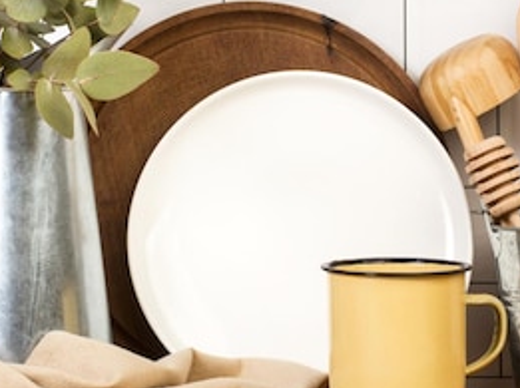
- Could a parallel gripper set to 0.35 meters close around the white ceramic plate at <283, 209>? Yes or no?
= Yes.
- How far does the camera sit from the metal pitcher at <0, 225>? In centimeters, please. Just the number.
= 134.4
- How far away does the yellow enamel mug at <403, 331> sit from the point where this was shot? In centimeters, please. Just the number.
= 129.9
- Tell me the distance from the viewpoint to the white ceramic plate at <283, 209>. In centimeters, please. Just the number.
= 146.3
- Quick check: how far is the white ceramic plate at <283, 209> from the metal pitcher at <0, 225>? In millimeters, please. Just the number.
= 201
